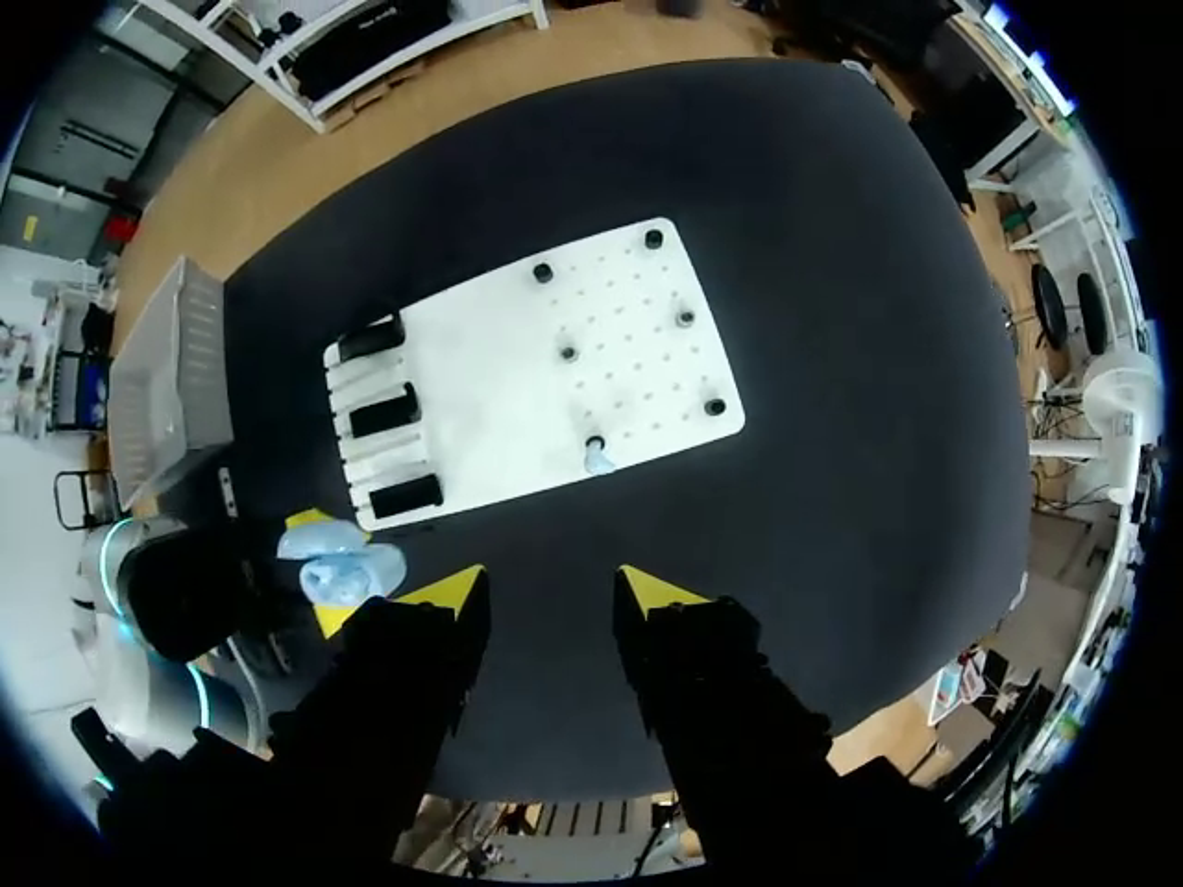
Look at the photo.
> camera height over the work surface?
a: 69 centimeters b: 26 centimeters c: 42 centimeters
b
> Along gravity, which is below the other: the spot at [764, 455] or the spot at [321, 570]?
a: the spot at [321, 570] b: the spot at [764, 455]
b
